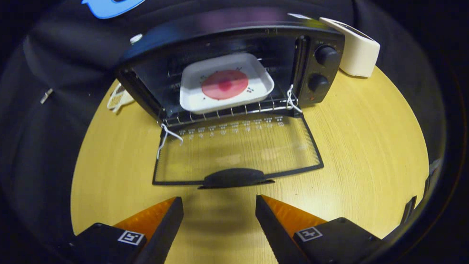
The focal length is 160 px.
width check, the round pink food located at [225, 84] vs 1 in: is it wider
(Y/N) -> Y
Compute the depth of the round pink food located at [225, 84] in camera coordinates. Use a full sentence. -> From where the picture was taken, the round pink food located at [225, 84] is about 9.5 in away.
